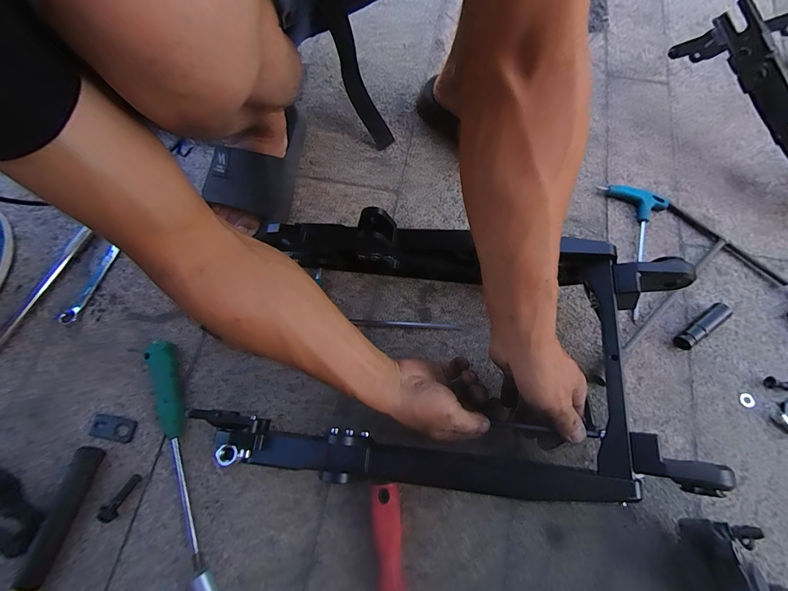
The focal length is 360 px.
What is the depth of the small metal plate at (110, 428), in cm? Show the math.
Opposite edges: (91, 423), (135, 433)
True span: about 5.4 cm
Span in the image = sqrt((135 - 91)^2 + (433 - 423)^2) = 45 px
Distance from the camera = focal length * true span / span in the image = 360 * 5.4 / 45 = 43.2 cm
